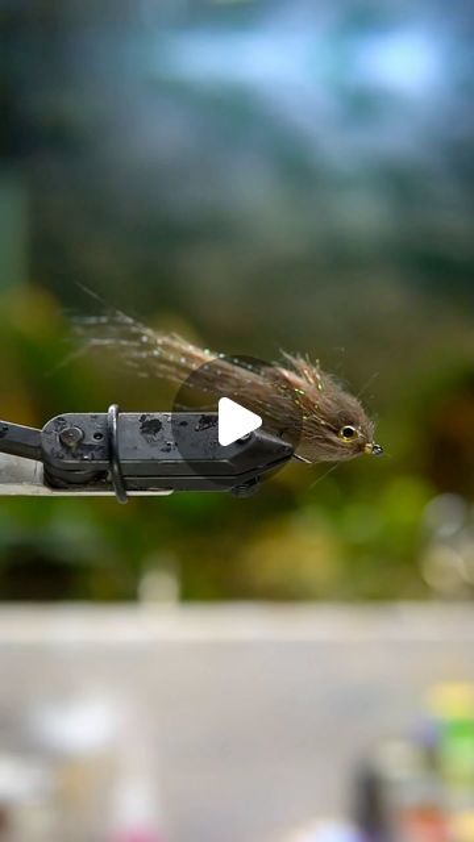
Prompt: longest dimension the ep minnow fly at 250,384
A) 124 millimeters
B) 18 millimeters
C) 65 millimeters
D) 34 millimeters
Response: C

